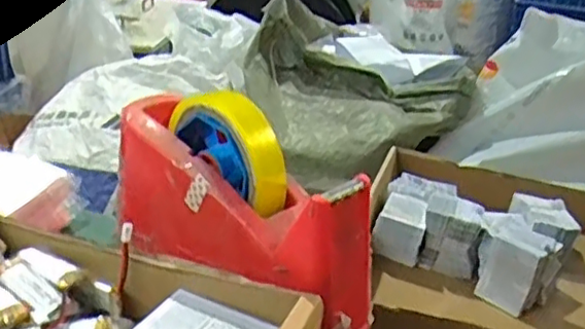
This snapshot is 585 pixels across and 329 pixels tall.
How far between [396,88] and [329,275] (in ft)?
3.573

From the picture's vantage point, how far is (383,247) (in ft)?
2.452

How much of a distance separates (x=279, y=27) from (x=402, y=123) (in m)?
0.316

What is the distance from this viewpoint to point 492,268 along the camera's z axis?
2.332 ft

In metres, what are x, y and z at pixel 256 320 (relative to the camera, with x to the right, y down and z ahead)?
(-0.020, 0.087, 0.371)

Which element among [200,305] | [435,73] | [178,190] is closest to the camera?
[200,305]

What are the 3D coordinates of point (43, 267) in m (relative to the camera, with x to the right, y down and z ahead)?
(-0.146, 0.061, 0.395)

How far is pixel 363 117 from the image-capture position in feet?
4.256

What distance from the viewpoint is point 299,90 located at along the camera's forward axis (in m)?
1.335

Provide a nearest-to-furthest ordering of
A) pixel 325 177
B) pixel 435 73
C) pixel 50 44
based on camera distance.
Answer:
pixel 325 177 < pixel 435 73 < pixel 50 44

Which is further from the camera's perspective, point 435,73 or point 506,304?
point 435,73

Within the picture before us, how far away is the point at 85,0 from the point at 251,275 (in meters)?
1.427

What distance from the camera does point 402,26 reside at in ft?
8.752

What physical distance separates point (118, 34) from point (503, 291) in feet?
4.079

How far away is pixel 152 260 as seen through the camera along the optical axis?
389 millimetres

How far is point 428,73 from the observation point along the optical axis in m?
1.467

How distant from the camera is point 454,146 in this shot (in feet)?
4.660

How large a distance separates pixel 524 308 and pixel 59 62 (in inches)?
56.47

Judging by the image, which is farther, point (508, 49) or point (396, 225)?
point (508, 49)

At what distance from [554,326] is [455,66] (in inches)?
33.69

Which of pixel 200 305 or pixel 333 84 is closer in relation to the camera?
pixel 200 305

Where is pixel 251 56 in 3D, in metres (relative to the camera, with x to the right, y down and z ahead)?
(-0.081, -0.218, 1.353)

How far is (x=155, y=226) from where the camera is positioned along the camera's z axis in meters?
0.447
